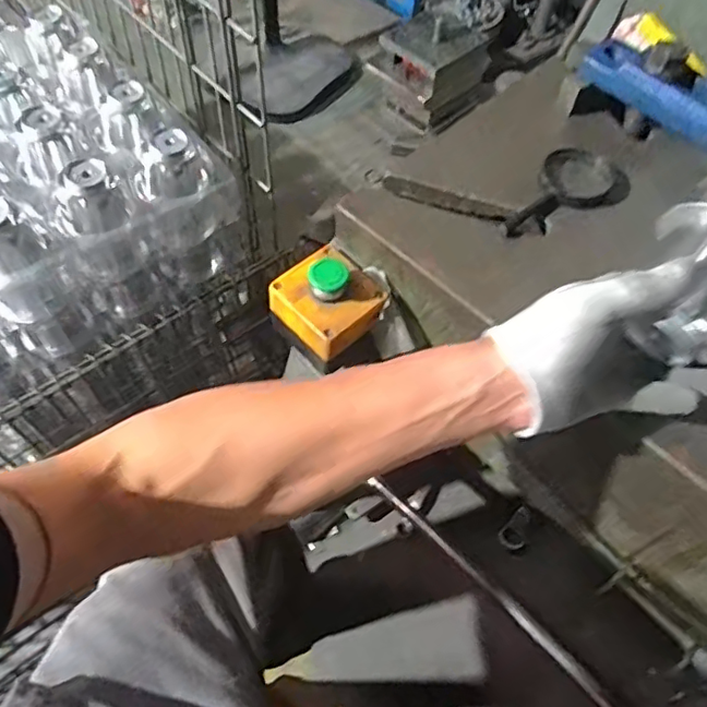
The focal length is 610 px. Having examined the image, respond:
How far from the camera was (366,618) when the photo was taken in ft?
3.46

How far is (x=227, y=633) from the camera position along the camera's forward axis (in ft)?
1.83

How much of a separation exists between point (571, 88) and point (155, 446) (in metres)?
0.49

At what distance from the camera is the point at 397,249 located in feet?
1.67

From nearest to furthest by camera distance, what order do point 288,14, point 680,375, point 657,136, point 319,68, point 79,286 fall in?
1. point 680,375
2. point 657,136
3. point 79,286
4. point 319,68
5. point 288,14

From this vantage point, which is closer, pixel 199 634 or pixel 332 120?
pixel 199 634

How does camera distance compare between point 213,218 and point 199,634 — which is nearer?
point 199,634

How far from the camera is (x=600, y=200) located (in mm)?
523

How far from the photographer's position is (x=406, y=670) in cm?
101.0

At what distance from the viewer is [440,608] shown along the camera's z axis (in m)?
1.05

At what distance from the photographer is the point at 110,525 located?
1.011 feet

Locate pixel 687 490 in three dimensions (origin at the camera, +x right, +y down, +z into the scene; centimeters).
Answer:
(22.2, 9.1, 40.3)

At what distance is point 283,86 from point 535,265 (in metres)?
1.35

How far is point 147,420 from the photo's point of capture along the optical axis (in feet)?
1.13

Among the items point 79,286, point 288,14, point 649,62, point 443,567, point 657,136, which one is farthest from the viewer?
point 288,14

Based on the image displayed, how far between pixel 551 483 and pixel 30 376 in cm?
66.9

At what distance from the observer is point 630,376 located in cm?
38.1

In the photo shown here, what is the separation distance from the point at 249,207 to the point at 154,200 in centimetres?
14.9

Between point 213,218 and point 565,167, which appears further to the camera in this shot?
point 213,218

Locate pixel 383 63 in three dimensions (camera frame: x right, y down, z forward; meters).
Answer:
(0.079, -0.765, 1.603)

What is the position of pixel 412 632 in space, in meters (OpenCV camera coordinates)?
(0.102, 0.476, 1.037)

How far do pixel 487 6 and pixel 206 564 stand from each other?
5.675ft

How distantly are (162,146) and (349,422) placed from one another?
0.53 meters
